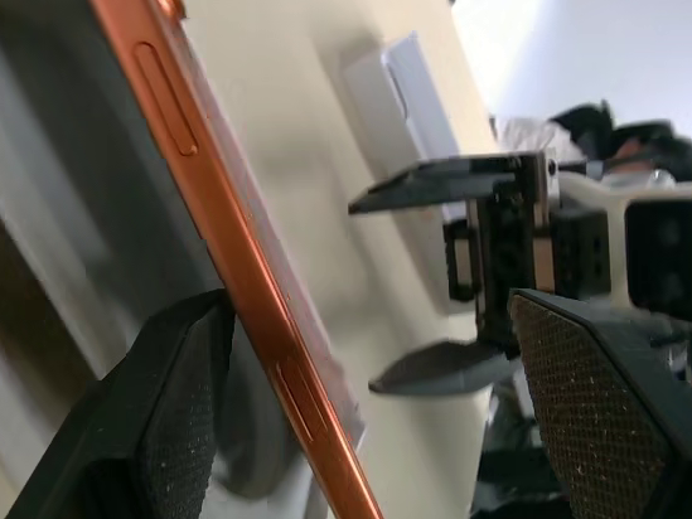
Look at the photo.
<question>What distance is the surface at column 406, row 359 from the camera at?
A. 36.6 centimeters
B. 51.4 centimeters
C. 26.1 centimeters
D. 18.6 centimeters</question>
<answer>D.</answer>
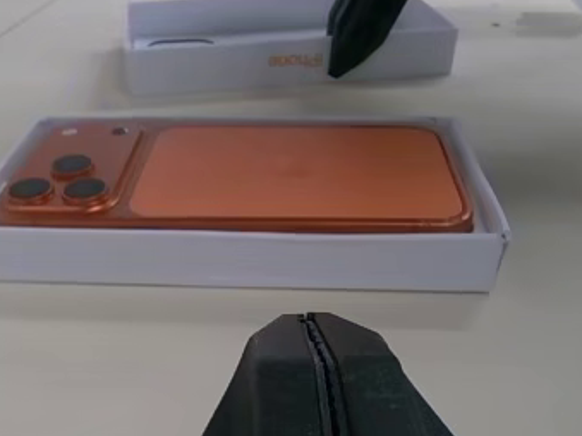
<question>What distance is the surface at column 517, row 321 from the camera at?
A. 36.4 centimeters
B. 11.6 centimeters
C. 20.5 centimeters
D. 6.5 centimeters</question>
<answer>C.</answer>
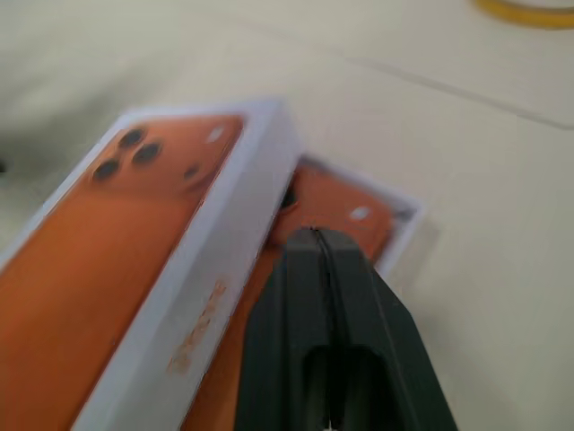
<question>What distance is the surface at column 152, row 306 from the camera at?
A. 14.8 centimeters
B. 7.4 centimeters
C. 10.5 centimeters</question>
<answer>C.</answer>
